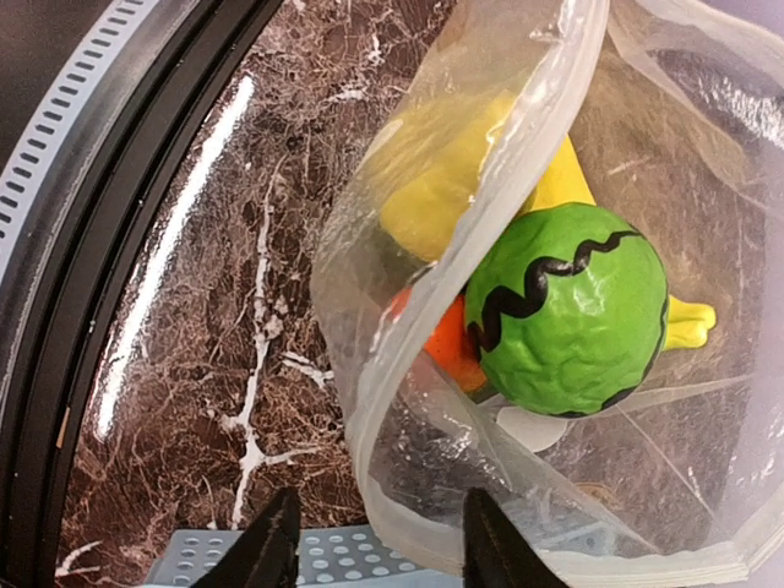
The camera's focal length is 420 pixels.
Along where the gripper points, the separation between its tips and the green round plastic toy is 44 mm.
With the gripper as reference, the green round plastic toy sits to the right.
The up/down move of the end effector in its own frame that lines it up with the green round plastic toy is 37 mm up.
